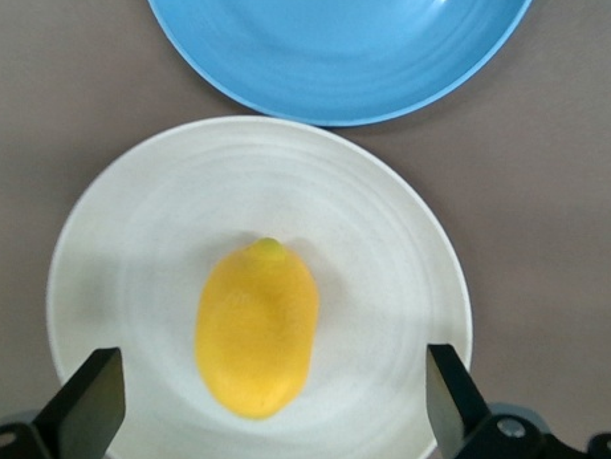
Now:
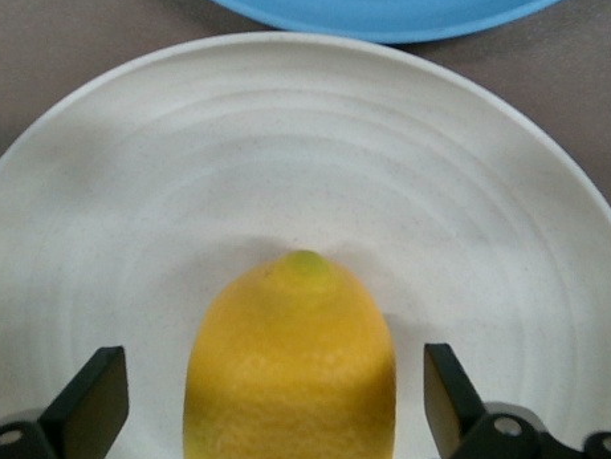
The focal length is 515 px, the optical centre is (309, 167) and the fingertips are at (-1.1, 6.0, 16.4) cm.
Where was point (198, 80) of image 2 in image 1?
[215, 138]
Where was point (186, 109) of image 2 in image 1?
[207, 152]
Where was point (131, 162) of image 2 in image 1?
[172, 182]
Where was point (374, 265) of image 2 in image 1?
[315, 253]
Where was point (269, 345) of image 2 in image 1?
[244, 284]
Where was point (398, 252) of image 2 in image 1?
[330, 246]
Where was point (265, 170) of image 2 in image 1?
[252, 191]
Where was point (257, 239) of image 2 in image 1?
[245, 232]
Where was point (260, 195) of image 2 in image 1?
[248, 206]
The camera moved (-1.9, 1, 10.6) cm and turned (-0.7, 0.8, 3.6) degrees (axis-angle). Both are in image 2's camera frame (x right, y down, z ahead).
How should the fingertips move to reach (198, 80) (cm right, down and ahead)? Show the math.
Same point in image 1: (215, 138)
Lens distortion: small
Without the rotation = (215, 138) rotated by (0.7, -0.8, -3.6) degrees = (206, 138)
Shift in y = 138 − 80 = 58 px
Pixels from centre = 138 − 167 = -29 px
Depth = (focal length × move down − pixels from centre × move ahead) ÷ shift = (515 × 1 − (-29) × 10.6) ÷ 58 = (515 − (-307.4)) ÷ 58 = 822.4 ÷ 58 = 14.2 cm
Right of the camera = (x − centre x) × depth ÷ focal length = (198 − 309) × 14.2 ÷ 515 = -3.1 cm
Down from the camera = (y − centre y) × depth ÷ focal length = (80 − 167) × 14.2 ÷ 515 = -2.4 cm
Offset = (right, down, depth) − fingertips = (-3.1, -2.4, 14.2) − (-1.1, 6.0, 16.4) = (-2.0, -8.4, -2.2) cm
If I closed now, would that point be between the fingertips? no
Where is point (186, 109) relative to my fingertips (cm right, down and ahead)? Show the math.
Same point in image 1: (207, 152)
Lens distortion: small
Without the rotation = (207, 152) rotated by (0.7, -0.8, -3.6) degrees = (199, 152)
Shift in y = 152 − 109 = 43 px
Pixels from centre = 152 − 167 = -15 px
Depth = (focal length × move down − pixels from centre × move ahead) ÷ shift = (515 × 1 − (-15) × 10.6) ÷ 43 = (515 − (-159)) ÷ 43 = 674 ÷ 43 = 15.7 cm
Right of the camera = (x − centre x) × depth ÷ focal length = (186 − 309) × 15.7 ÷ 515 = -3.7 cm
Down from the camera = (y − centre y) × depth ÷ focal length = (109 − 167) × 15.7 ÷ 515 = -1.8 cm
Offset = (right, down, depth) − fingertips = (-3.7, -1.8, 15.7) − (-1.1, 6.0, 16.4) = (-2.6, -7.8, -0.7) cm
If I closed now, would that point be between the fingertips? no
